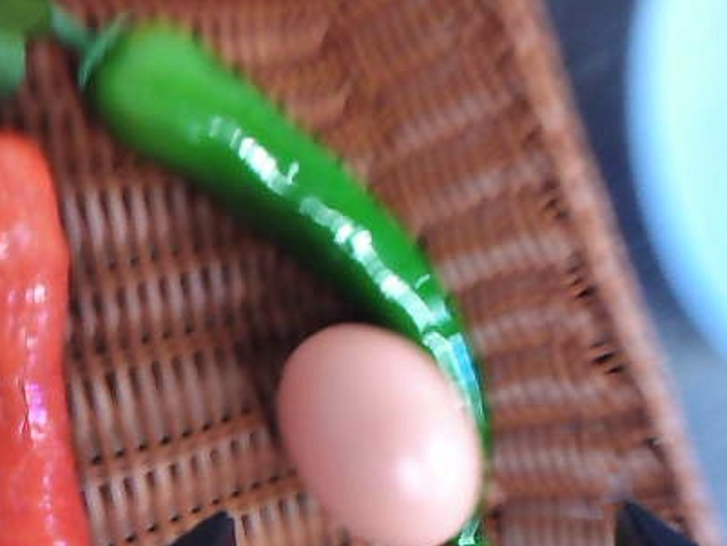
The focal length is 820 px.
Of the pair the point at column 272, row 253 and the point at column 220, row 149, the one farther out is the point at column 272, row 253.
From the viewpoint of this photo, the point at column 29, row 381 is 16.9 cm away.
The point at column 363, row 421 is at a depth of 19.0 cm.
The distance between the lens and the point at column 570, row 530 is 22.8 cm.
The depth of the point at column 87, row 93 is 19.9 cm.
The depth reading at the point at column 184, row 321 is 21.7 cm.
